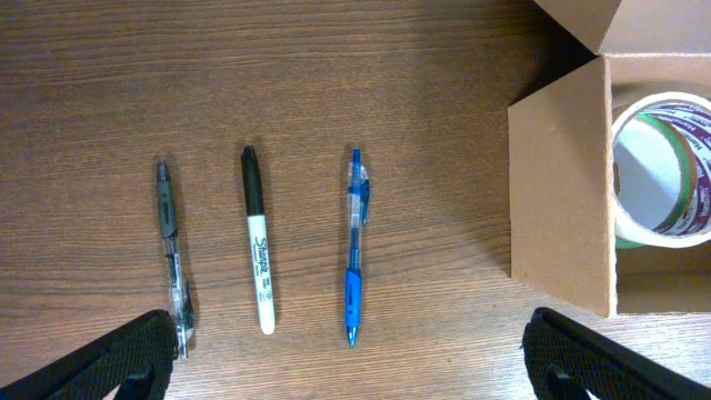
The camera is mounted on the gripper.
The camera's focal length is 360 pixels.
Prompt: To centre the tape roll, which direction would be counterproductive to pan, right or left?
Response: Left.

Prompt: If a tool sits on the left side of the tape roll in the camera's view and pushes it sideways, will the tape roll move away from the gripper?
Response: Yes.

